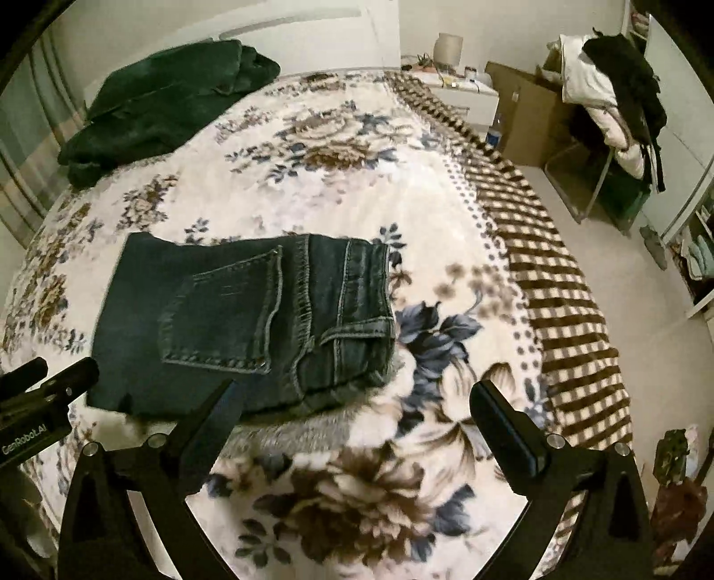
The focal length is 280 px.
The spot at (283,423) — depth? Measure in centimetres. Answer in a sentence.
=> Seen from the camera, the spot at (283,423) lies at a depth of 21.0 cm.
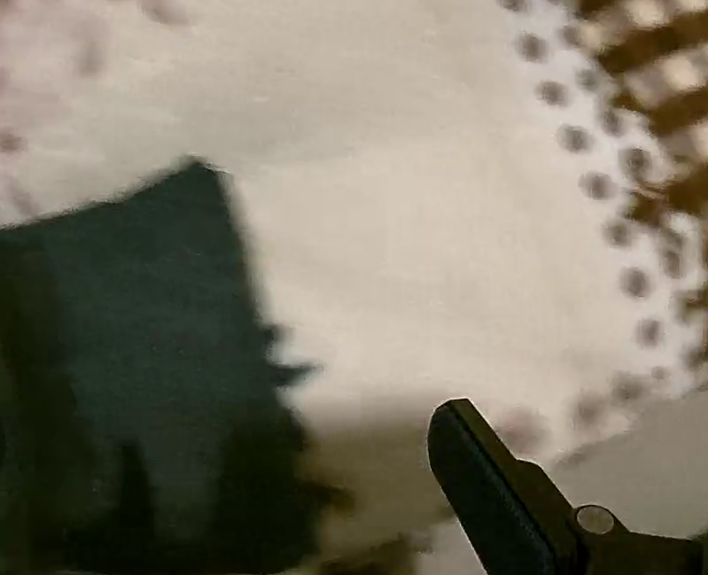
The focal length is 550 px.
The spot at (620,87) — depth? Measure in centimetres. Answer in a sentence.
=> Seen from the camera, the spot at (620,87) lies at a depth of 18.5 cm.
